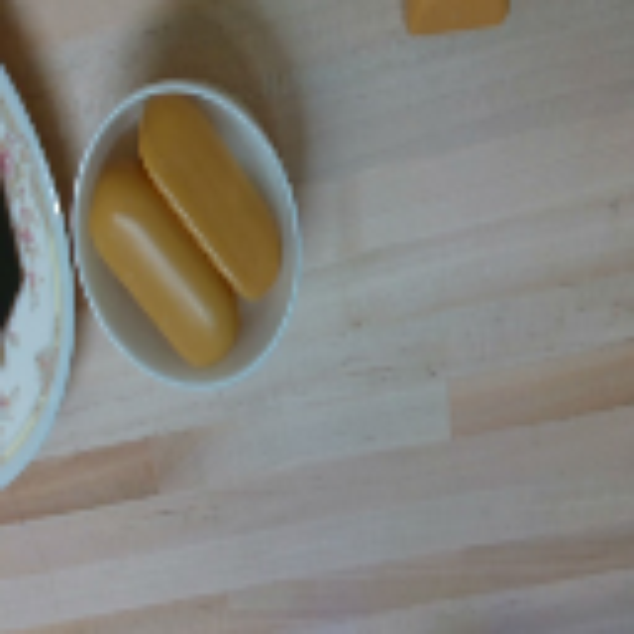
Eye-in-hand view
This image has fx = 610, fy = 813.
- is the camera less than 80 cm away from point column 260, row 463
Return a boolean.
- True
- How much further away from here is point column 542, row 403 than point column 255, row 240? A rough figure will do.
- About 7 cm.
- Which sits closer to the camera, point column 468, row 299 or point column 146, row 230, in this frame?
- Point column 146, row 230.
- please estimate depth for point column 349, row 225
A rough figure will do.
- About 34 cm.
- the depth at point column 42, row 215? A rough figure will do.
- About 33 cm.
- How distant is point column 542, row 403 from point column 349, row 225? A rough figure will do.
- About 15 cm.
